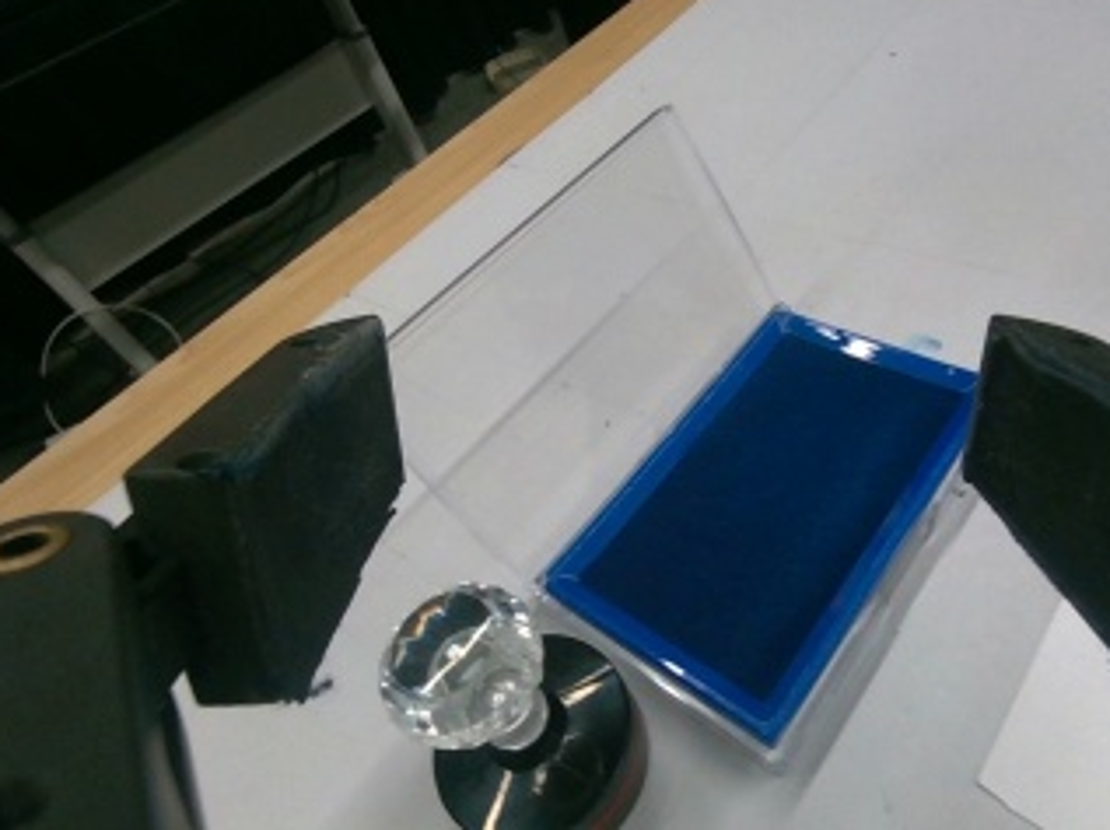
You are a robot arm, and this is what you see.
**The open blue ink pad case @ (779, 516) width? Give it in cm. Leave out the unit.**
8.4

